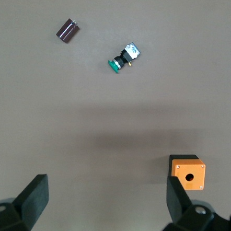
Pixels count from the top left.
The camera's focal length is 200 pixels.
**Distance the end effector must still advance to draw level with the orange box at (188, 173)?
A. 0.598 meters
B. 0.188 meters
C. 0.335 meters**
C.

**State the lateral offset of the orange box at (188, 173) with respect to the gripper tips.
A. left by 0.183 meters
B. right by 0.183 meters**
B.

